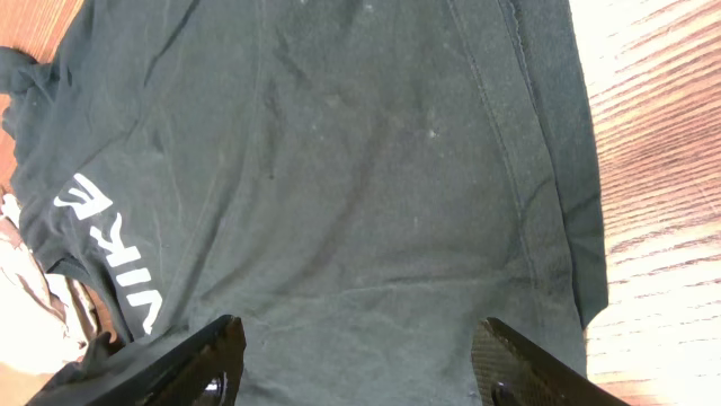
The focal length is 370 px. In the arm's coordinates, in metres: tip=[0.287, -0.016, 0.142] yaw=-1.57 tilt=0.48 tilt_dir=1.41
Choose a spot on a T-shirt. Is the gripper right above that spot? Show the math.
T-shirt: at (309, 167)
Going straight down, the gripper lands at: (473, 182)
Error right in the picture: about -0.122 m
Error up in the picture: about -0.006 m (measured in the arm's xy plane; from this camera angle, the point appears above the landing spot)
Picture right, in the arm's axes = (cos(yaw), sin(yaw)) = (cos(-1.57), sin(-1.57)) = (0.001, -1.000)
Picture up, in the arm's axes = (-sin(yaw), cos(yaw)) = (1.000, 0.001)
Move = error right * picture right + error up * picture up = -0.122 * (0.001, -1.000) + (-0.006) * (1.000, 0.001) = (-0.006, 0.122) m
New position = tip + move = (0.287, -0.016) + (-0.006, 0.122) = (0.281, 0.106) m
Distance to move = sqrt((-0.006)^2 + 0.122^2) = 0.122 m
Lined up (within 0.02 m)? 0.122 >= 0.02, so no
